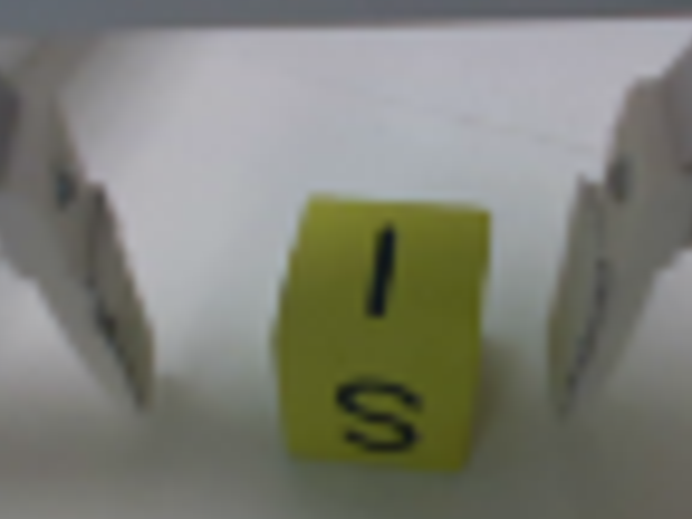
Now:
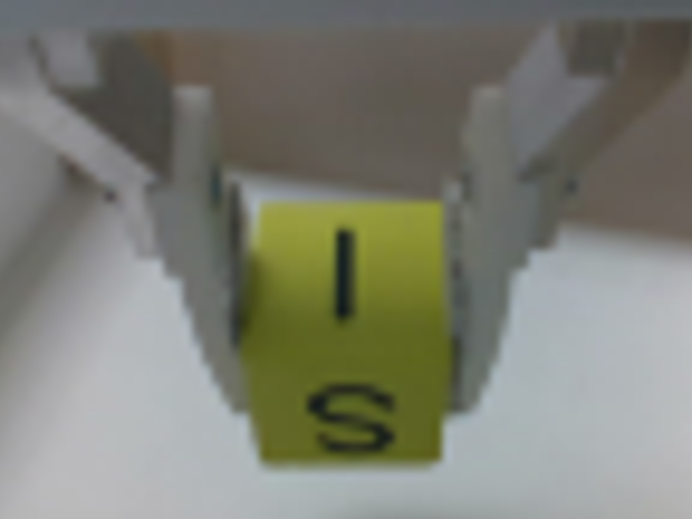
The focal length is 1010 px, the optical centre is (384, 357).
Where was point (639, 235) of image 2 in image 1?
out of view
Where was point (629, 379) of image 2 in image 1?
out of view
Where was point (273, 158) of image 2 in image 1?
out of view
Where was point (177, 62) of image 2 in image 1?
out of view
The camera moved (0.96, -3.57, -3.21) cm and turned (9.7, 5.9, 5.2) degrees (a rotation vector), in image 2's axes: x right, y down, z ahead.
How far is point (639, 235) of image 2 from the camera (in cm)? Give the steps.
Same point in image 1: out of view, so can't triangulate
Depth by eye ≈ 34.1 cm
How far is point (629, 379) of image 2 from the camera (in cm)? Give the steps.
Same point in image 1: out of view, so can't triangulate
Depth by eye ≈ 30.7 cm
